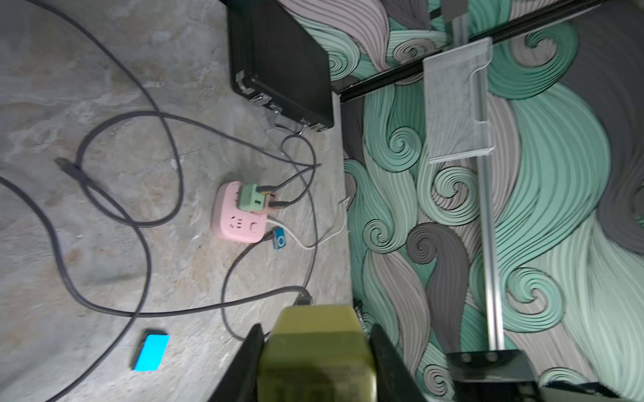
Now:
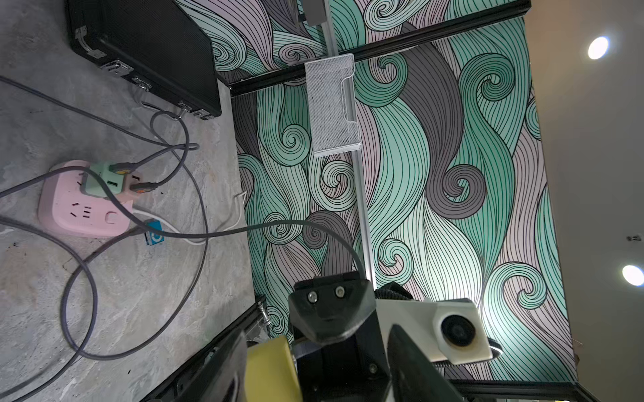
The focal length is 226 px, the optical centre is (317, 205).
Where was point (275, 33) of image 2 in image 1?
[392, 33]
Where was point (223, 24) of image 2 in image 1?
[340, 36]
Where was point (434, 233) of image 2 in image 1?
[609, 271]
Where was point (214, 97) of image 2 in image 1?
[329, 110]
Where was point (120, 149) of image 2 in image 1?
[259, 167]
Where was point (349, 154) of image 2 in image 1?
[473, 159]
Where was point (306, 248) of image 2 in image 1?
[409, 261]
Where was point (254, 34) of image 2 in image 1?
[369, 39]
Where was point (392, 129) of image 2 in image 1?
[543, 126]
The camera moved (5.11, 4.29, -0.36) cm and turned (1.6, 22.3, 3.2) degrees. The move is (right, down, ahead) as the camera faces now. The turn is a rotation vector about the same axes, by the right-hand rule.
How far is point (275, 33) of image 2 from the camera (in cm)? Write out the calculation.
Match in image 1: (392, 33)
Lens distortion: small, but non-square pixels can throw off triangulation
Depth by eye ≈ 65.3 cm
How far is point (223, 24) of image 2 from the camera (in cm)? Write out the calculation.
Match in image 1: (340, 36)
Lens distortion: small, but non-square pixels can throw off triangulation
Depth by eye ≈ 59.9 cm
